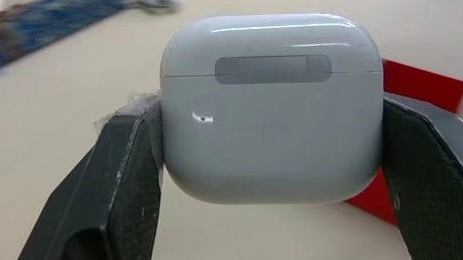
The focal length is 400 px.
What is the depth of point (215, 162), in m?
0.091
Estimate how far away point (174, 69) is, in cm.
9.2
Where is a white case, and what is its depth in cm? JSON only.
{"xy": [273, 97], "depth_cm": 8.9}
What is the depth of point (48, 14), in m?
0.452
